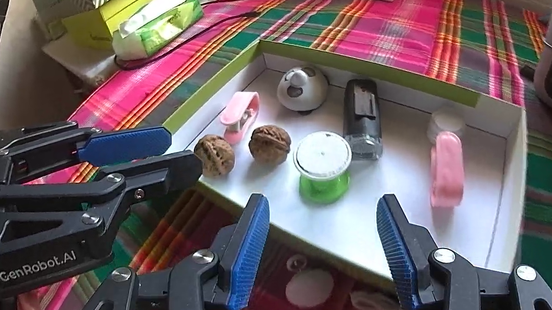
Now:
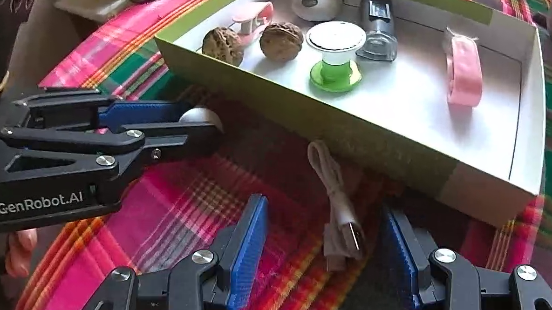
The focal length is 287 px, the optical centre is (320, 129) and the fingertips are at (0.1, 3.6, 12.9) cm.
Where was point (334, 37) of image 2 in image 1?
[320, 157]
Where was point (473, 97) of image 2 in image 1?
[454, 200]
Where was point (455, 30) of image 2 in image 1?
[441, 116]
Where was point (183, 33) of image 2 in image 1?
[173, 132]
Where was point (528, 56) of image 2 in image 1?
[512, 138]
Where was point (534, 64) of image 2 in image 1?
[517, 149]
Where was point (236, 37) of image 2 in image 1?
[226, 146]
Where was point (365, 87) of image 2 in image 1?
[353, 192]
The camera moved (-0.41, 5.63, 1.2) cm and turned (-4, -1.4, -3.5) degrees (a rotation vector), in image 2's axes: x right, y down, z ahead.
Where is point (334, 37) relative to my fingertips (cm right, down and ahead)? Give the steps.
In image 1: (320, 157)
Lens distortion: small
Corrected for the turn = (320, 157) rotated by (4, 1.4, 3.5) degrees = (326, 137)
Shift in y = 137 - 37 = 100 px
Pixels from centre = 137 - 129 = 8 px
Depth = (focal length * move down - pixels from centre * move ahead) / shift = (287 * 5.63 - 8 * 1.2) / 100 = (1615.81 - 9.6) / 100 = 1606.21 / 100 = 16.1 cm
Right of the camera: about 0.8 cm
Down from the camera: about -5.4 cm
Offset = (right, down, depth) - fingertips = (0.8, -5.4, 16.1) - (0.1, 3.6, 12.9) = (0.7, -9.0, 3.2) cm
Between the fingers? no
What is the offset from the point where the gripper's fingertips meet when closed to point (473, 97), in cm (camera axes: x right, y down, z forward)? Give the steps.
In image 1: (454, 200)
Lens distortion: too large to triangulate
Estimated depth: about 14.7 cm
Right of the camera: about 8.7 cm
Down from the camera: about -1.8 cm
Offset = (right, down, depth) - fingertips = (8.7, -1.8, 14.7) - (0.1, 3.6, 12.9) = (8.6, -5.4, 1.8) cm
Between the fingers? no
